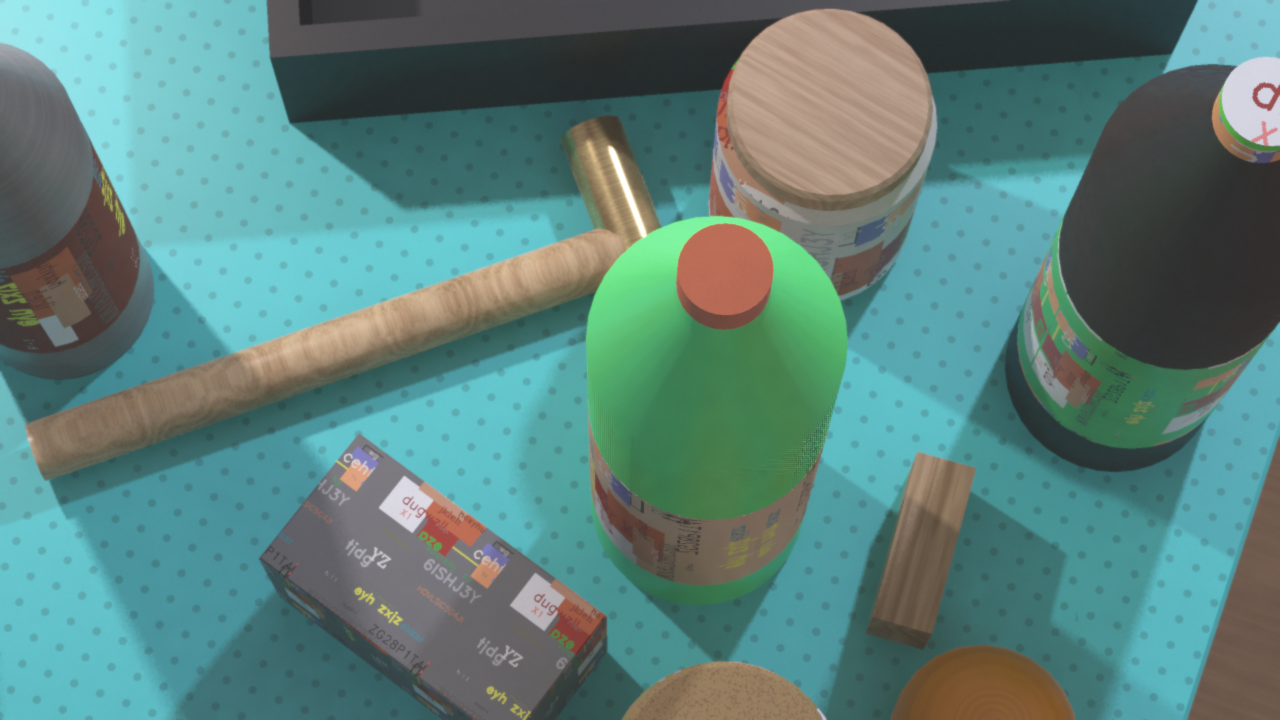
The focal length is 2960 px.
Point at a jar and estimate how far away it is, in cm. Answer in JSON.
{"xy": [826, 141], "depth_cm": 112.3}
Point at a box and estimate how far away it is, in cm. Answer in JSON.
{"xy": [433, 595], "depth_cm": 112.8}
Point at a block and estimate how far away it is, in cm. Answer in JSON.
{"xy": [920, 551], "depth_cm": 117.5}
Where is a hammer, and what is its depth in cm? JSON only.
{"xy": [374, 325], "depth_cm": 120.9}
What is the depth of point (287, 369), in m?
1.21
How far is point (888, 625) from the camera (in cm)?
117.4
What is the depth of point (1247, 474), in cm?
122.1
